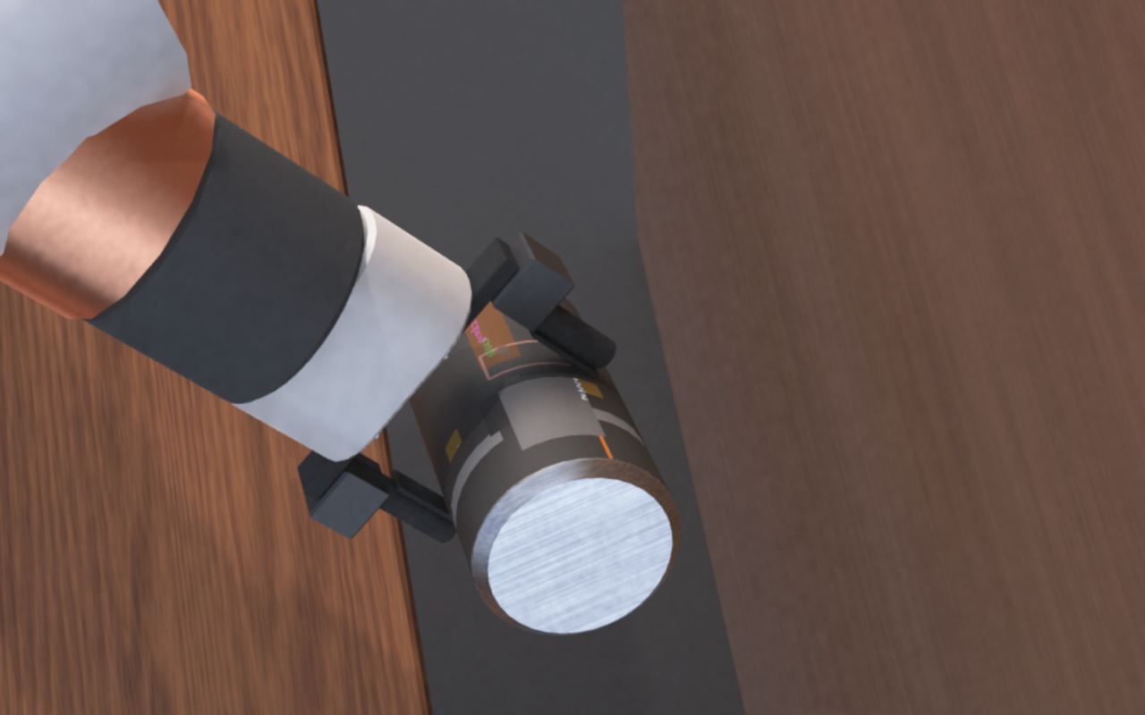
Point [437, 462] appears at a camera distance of 714 mm.
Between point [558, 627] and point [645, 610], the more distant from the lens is point [645, 610].
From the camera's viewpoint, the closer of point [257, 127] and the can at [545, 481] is the can at [545, 481].
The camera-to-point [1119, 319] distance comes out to 490 mm.
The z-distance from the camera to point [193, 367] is 647 mm.
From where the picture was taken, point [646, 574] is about 686 mm away.
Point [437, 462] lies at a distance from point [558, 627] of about 68 mm.
